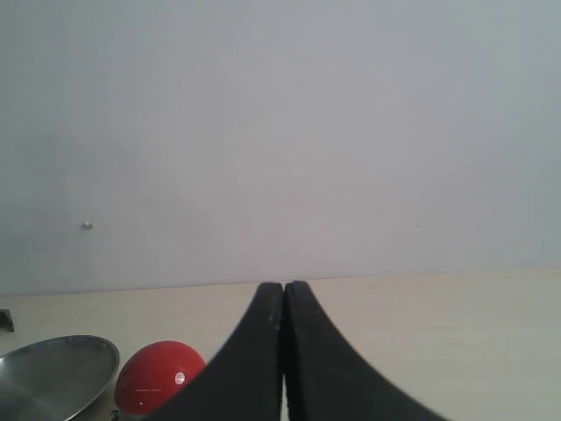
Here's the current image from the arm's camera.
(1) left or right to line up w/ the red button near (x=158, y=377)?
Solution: Left
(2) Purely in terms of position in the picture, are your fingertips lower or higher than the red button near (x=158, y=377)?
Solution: Higher
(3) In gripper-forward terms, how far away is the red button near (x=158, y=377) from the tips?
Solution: Approx. 226 mm
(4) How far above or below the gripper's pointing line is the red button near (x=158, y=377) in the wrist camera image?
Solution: 232 mm down
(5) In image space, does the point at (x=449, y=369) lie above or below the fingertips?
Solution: Below
